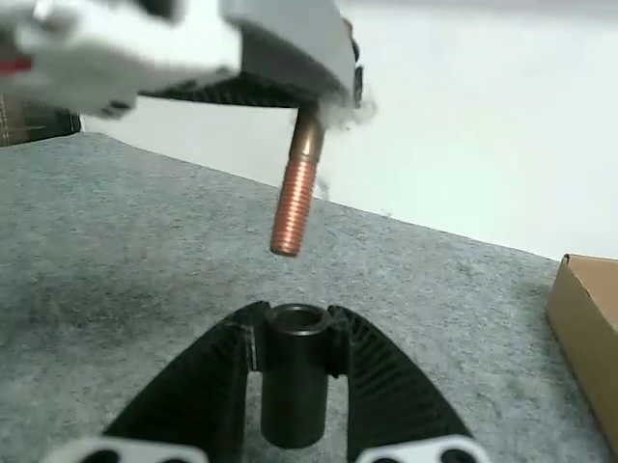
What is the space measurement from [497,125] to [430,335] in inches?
8.97

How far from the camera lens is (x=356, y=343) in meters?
0.106

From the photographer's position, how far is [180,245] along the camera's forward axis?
1.263 ft

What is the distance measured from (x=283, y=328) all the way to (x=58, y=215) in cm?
39.2

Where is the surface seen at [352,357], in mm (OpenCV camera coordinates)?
(8, 30, 103)

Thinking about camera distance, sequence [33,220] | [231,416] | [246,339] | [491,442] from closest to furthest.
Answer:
[231,416]
[246,339]
[491,442]
[33,220]

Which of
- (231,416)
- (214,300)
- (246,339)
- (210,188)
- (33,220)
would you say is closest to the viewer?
(231,416)

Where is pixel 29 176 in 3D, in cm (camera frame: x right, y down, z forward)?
(-33.8, -6.5, 50.7)

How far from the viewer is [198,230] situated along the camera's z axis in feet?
1.367

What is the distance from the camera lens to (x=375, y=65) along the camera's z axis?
18.10 inches

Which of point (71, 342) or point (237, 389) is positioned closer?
point (237, 389)

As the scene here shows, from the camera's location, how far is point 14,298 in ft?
0.950

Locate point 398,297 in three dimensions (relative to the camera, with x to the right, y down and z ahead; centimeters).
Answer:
(6.2, 5.2, 34.6)

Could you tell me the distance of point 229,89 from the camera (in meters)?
0.130

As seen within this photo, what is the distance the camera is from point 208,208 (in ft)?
1.538

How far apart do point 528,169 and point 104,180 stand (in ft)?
1.515

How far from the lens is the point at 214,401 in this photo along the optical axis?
86 mm

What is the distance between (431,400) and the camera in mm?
88

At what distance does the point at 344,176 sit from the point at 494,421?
1.096ft

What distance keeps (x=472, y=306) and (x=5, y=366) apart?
0.312 m

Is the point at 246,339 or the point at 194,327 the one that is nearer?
the point at 246,339

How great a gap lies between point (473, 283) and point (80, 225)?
358 mm

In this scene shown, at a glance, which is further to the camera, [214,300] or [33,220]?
[33,220]
